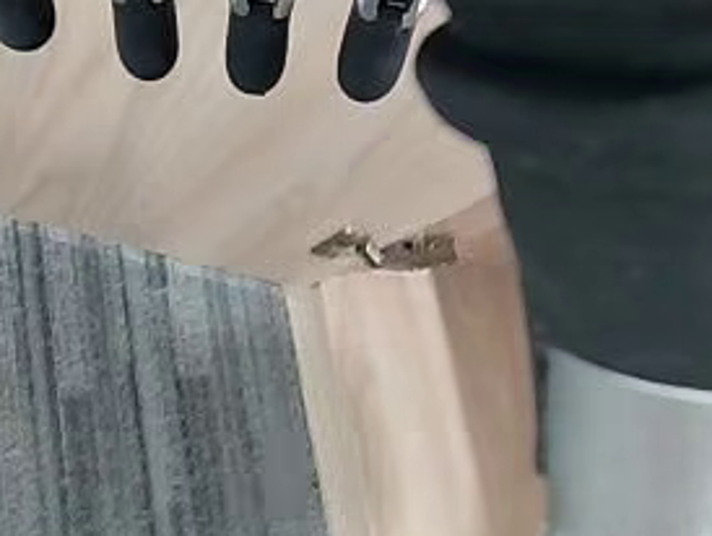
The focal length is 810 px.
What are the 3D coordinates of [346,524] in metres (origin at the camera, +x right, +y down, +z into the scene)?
(-0.010, 0.195, 0.626)

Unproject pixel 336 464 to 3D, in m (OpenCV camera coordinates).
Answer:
(-0.018, 0.152, 0.634)

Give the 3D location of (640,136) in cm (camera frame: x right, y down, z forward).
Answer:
(1.7, -0.8, 5.5)

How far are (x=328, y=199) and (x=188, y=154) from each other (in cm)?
9.5

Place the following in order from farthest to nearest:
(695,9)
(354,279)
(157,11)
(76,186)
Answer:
(354,279), (76,186), (157,11), (695,9)

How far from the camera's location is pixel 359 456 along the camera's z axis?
59.9 centimetres

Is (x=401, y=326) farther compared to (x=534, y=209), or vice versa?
(x=401, y=326)

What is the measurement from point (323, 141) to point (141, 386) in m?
0.279

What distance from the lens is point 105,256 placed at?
2.016ft

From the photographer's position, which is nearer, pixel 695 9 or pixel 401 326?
pixel 695 9

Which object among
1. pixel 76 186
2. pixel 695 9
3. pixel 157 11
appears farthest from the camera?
pixel 76 186

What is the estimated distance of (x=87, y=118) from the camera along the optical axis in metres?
0.415

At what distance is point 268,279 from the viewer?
0.667 metres

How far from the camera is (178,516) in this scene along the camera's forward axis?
0.600m

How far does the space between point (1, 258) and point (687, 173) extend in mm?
594

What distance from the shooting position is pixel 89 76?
375 mm

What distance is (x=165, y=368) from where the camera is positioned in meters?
0.619

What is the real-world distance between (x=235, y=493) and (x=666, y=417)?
0.597m

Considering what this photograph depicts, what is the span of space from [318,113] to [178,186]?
0.449 ft

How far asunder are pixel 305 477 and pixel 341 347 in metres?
0.122

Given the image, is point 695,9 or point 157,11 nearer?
point 695,9

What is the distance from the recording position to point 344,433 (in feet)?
2.017

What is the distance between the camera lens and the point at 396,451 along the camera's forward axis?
60.2cm
